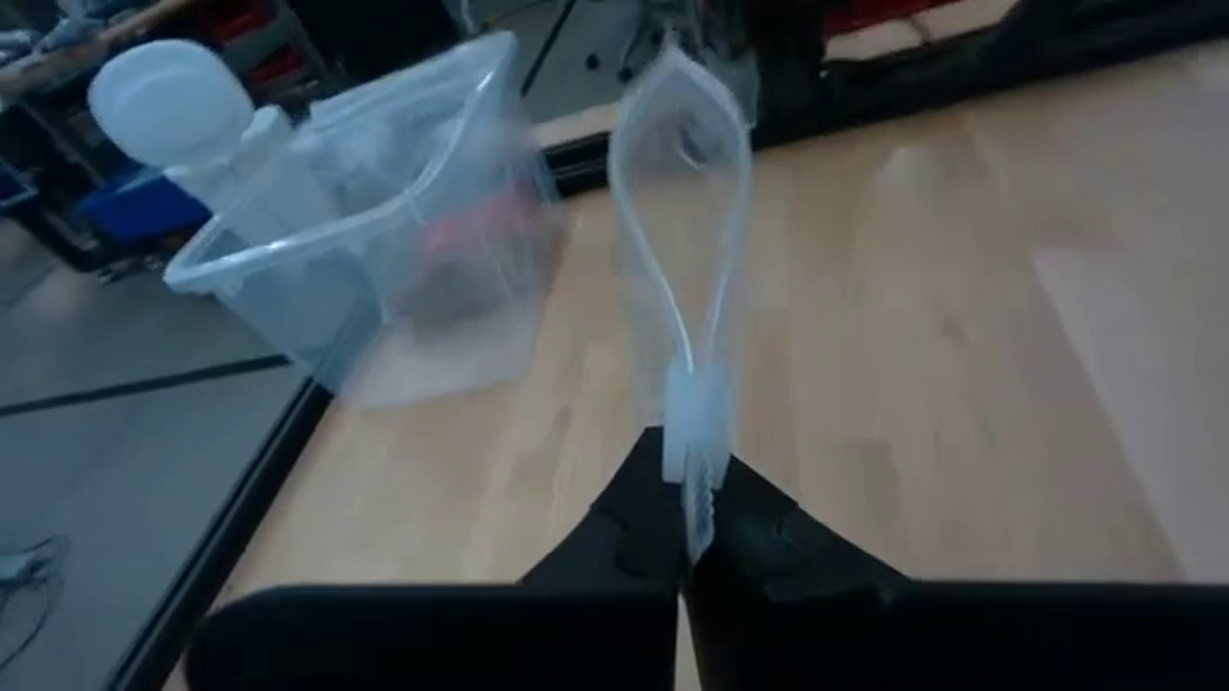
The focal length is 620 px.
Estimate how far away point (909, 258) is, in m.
0.368
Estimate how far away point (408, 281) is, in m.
0.355
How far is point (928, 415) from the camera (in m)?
0.293
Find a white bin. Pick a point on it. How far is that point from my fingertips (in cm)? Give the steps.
Where the fingertips would meet: pixel (676, 459), depth ≈ 11.0 cm
White bin: pixel (377, 250), depth ≈ 32.7 cm
Forward = object depth - fingertip depth = 32.7 - 11.0 = 21.7 cm
Right of the fingertips ≈ -13.7 cm
Down from the fingertips ≈ -7.2 cm
Distance = √(forward² + right² + down²) = √(21.7² + (-13.7)² + (-7.2)²) = 26.7 cm
